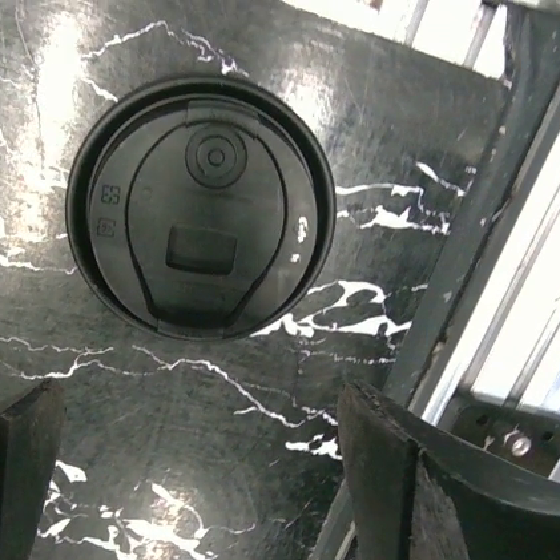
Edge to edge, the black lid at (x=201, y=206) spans 88mm.
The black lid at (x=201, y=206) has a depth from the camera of 176mm.
